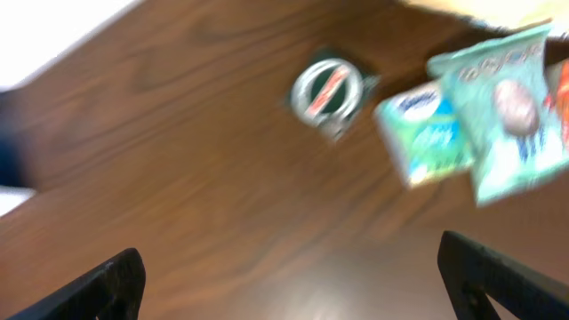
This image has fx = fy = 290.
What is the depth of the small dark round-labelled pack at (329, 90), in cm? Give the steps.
Physical size ~ 6.3 cm
Edge pixels: (302, 72), (358, 110)
Size in pixels = sqrt((358 - 302)**2 + (110 - 72)**2) = 68 px
Depth = focal length * physical size / size in pixels = 290 * 6.3 / 68 = 26.9 cm
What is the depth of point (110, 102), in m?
0.35
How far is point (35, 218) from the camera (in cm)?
37.4
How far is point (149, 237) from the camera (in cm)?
33.0
